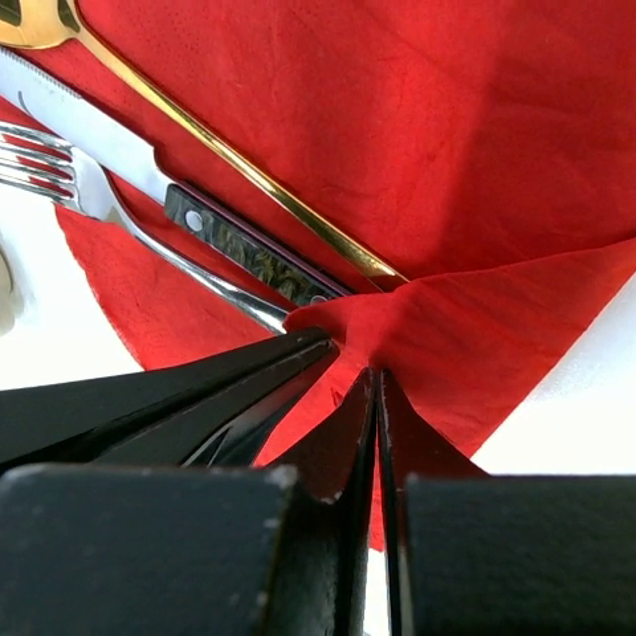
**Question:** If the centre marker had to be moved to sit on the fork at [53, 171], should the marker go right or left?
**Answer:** Left.

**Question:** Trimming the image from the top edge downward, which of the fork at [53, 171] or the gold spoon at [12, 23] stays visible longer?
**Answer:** The fork.

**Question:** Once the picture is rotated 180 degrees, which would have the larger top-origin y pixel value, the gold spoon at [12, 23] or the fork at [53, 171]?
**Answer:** The gold spoon.

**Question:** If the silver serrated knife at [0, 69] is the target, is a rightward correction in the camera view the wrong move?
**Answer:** Yes.

